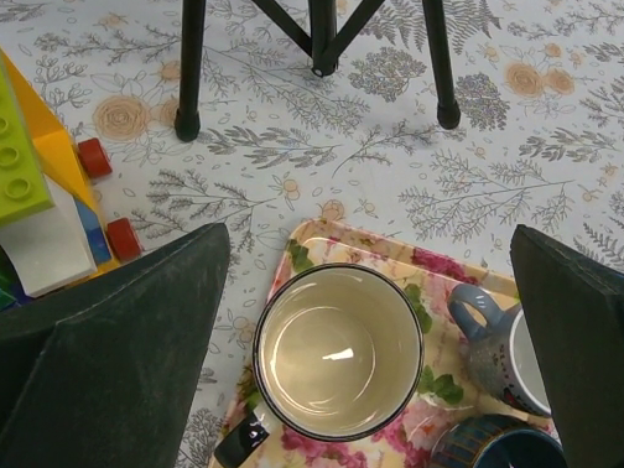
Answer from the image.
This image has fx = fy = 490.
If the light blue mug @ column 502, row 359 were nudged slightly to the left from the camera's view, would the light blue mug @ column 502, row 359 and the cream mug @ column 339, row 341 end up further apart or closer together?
Closer together

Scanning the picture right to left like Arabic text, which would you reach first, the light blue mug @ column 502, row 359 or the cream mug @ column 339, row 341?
The light blue mug

